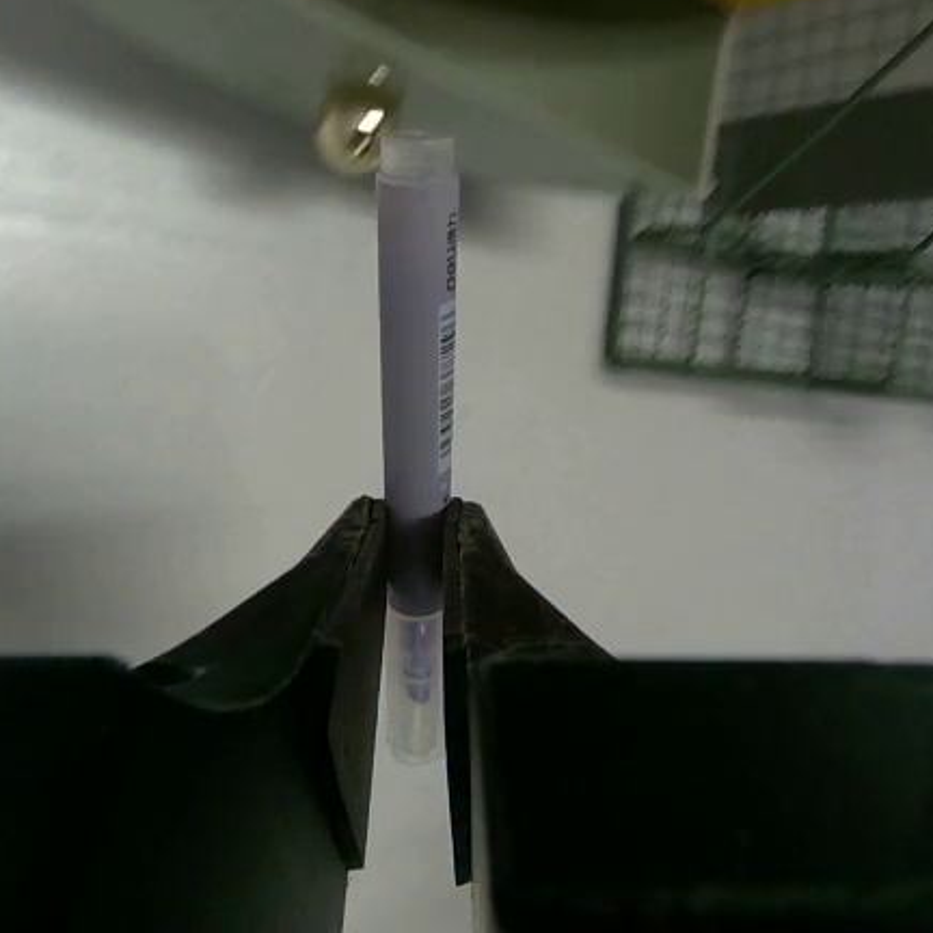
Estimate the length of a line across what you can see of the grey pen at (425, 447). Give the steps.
Actual size ≈ 1.1 cm
Edge pixels: (383, 447), (452, 447)
Apparent size = 452 - 383 = 69 px
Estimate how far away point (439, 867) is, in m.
0.068
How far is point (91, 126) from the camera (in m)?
0.247
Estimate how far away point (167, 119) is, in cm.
26.0
